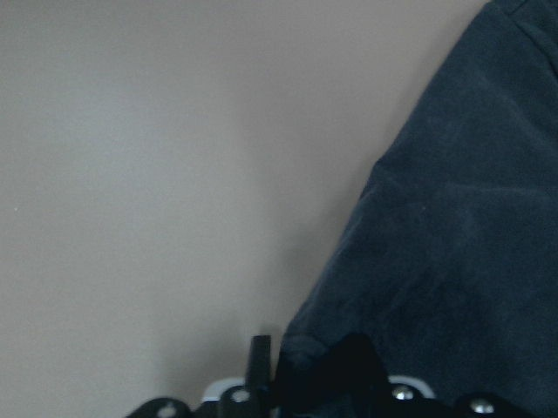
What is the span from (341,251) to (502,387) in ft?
0.308

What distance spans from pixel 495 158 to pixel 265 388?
0.169 m

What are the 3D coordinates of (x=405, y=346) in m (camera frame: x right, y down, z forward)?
(0.056, 0.060, 0.180)

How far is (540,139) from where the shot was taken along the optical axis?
216 millimetres

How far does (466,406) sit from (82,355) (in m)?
0.141

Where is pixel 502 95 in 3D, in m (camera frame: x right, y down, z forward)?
(0.123, -0.064, 0.223)

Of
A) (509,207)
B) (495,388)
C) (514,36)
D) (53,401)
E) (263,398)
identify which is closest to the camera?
(263,398)

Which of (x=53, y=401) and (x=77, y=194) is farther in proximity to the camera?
(x=77, y=194)

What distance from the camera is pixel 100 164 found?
19.6 centimetres

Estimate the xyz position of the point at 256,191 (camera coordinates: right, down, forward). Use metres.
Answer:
(-0.011, -0.010, 0.197)

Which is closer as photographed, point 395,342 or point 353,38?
point 395,342

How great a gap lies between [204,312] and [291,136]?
0.098 meters

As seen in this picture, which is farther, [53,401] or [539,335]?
[539,335]

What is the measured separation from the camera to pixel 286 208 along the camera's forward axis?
0.195 m

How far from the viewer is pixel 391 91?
8.96 inches

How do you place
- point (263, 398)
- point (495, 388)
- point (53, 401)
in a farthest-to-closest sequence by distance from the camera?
point (495, 388)
point (53, 401)
point (263, 398)

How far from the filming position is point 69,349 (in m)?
0.164

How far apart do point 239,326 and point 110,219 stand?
7.7 centimetres

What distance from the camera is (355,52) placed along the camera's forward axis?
0.235 metres

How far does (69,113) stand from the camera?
8.09 inches

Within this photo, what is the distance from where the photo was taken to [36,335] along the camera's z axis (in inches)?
6.50

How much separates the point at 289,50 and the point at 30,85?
0.456 ft

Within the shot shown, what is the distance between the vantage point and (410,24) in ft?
0.812
